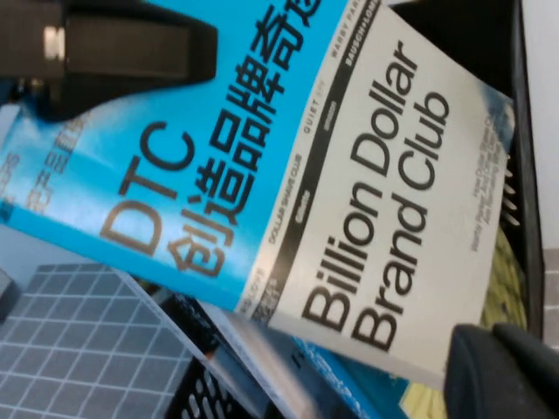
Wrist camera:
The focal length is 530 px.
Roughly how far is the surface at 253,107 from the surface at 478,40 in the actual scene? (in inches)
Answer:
7.6 in.
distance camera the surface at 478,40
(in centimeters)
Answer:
35.6 cm.
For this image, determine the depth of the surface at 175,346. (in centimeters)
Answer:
58.3 cm.
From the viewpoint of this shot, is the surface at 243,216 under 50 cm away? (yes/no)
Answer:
Yes.
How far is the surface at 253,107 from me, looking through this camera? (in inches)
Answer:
9.8 in.
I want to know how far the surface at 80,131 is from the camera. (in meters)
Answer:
0.213 m.
